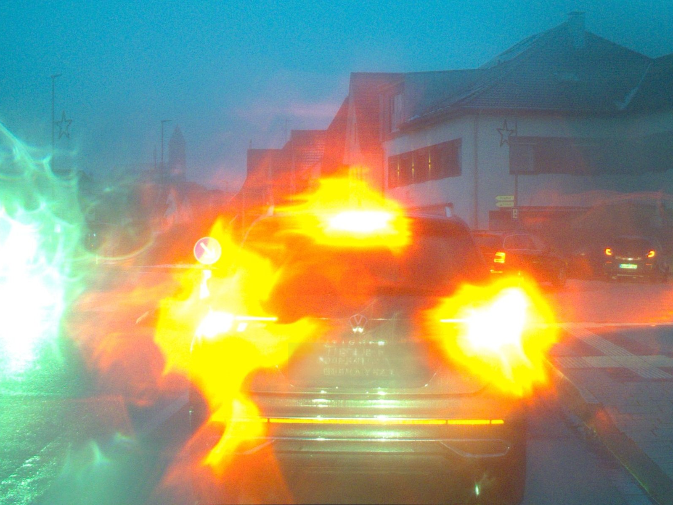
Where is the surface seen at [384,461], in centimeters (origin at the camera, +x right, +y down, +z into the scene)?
(23, 101, 702)

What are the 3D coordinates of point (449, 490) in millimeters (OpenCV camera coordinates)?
(544, 1137, 6958)

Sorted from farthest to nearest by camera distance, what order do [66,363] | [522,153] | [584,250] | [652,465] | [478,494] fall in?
[522,153]
[584,250]
[66,363]
[652,465]
[478,494]

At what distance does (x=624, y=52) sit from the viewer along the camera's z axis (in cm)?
7297

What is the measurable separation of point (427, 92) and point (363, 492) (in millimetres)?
68934

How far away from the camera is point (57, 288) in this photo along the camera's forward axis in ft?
136

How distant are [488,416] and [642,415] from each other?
4.44 meters

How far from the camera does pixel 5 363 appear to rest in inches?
618

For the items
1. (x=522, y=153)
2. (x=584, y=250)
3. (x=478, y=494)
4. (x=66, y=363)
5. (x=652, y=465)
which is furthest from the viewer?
(x=522, y=153)

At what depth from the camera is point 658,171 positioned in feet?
215

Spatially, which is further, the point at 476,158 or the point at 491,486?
the point at 476,158

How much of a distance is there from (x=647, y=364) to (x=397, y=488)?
325 inches

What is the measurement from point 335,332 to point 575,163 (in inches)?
2390

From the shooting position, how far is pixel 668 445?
33.4 ft

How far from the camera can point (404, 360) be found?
279 inches

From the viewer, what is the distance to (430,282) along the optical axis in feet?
23.2

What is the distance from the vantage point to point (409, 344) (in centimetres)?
711

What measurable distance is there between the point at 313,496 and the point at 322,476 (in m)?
0.11

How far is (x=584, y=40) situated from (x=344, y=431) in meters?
68.1

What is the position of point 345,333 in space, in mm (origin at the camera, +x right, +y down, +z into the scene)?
(47, 394, 7107)

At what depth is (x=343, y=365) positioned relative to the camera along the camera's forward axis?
23.2 feet

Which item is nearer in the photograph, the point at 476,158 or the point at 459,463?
the point at 459,463

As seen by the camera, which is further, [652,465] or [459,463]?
[652,465]
